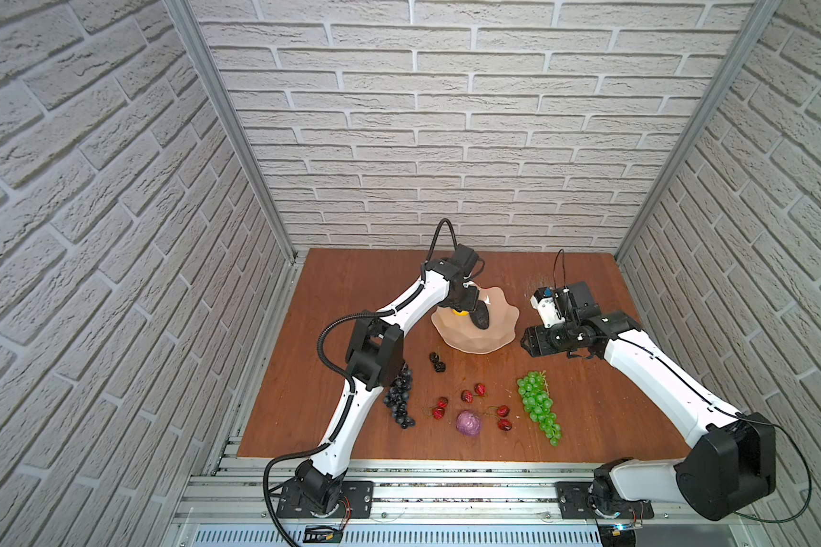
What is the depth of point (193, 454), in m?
0.78
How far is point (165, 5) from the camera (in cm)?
69.7
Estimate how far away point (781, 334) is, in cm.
68.3
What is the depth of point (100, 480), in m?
0.56
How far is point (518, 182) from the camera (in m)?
1.07
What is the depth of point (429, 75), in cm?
83.3
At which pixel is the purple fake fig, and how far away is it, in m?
(468, 423), 0.819 m
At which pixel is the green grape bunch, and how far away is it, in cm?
(534, 388), 88.4 cm
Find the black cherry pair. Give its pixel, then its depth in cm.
(438, 367), 94.1 cm
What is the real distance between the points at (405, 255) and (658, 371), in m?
0.90
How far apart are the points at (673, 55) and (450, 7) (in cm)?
53.1
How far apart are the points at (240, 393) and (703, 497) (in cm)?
102.5
